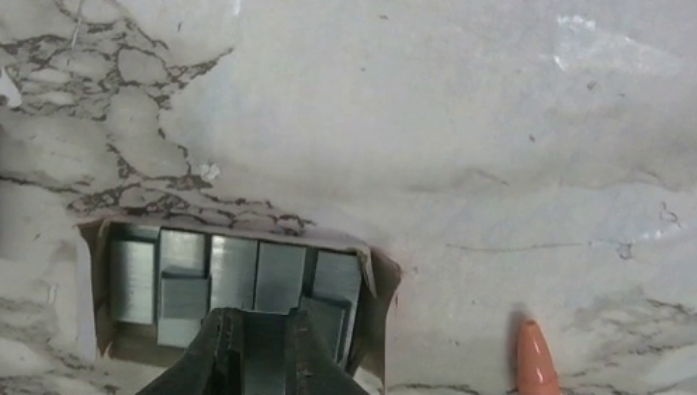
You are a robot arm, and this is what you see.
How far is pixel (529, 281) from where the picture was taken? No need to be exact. Roughly 0.17 m.
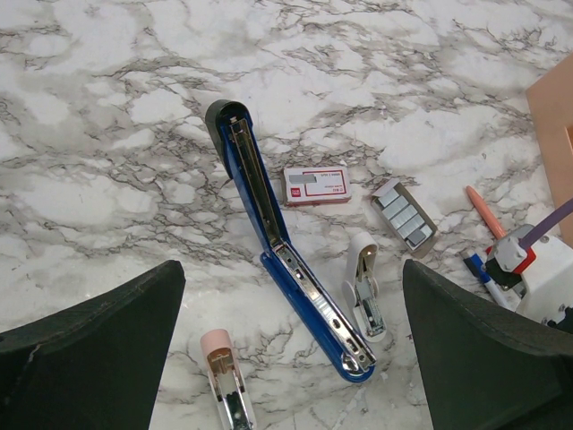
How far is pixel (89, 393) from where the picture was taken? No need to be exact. Roughly 0.09 m.
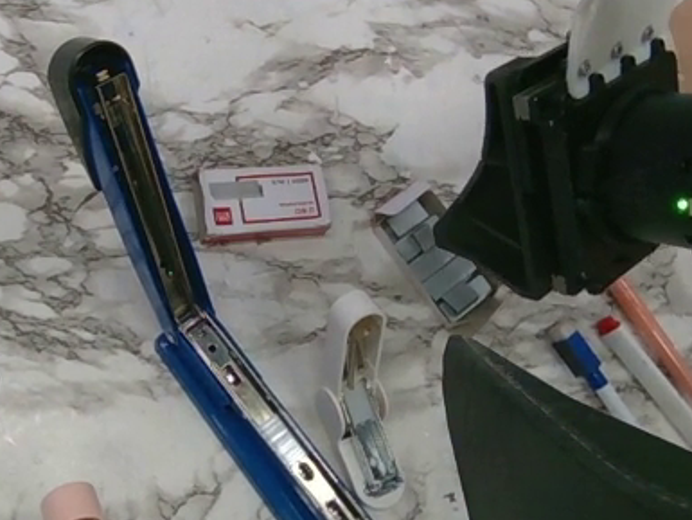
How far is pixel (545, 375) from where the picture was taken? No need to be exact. Roughly 0.45 m.
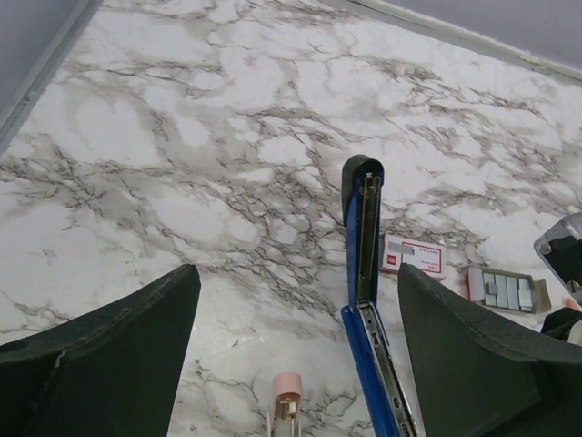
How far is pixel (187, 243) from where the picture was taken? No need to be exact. Roughly 0.39 m.
